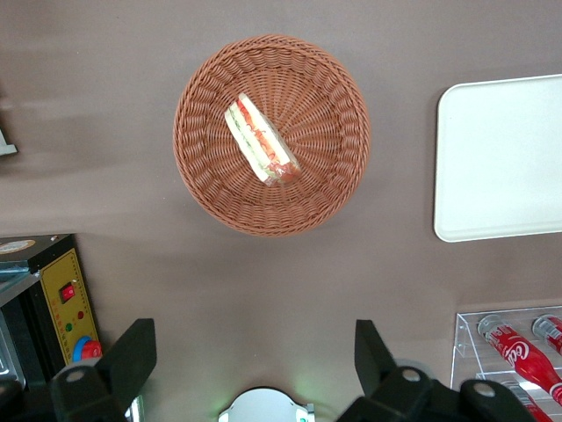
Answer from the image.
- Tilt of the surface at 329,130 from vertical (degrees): 89°
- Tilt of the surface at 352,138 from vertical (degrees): 26°
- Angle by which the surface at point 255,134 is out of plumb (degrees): 46°
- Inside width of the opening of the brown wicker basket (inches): 10.7 in
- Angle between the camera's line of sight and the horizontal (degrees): 74°
